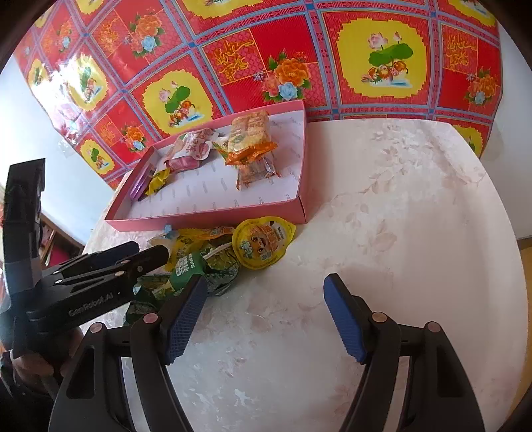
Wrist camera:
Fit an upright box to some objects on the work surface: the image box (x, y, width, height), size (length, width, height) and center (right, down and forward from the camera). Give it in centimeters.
- yellow snack package: [232, 216, 64, 54], [4.4, 2.9, 2.6], [-0.2, 1.9, 15.0] cm

